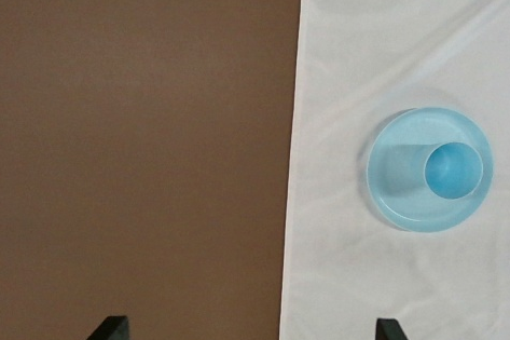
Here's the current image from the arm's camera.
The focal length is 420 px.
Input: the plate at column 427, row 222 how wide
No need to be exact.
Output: 19 cm
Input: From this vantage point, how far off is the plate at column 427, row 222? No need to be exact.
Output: 63 cm
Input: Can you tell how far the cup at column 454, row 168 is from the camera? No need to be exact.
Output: 57 cm
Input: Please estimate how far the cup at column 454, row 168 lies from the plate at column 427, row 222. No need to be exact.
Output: 10 cm
